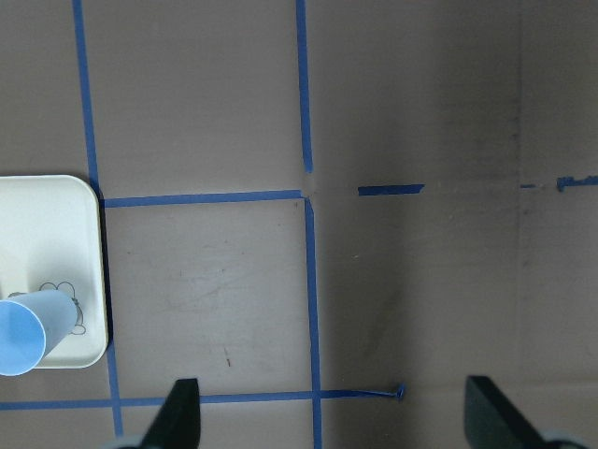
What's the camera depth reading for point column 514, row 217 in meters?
0.491 m.
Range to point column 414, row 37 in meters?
0.468 m.
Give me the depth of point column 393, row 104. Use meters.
0.476 m.
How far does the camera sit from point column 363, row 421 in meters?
0.520 m.
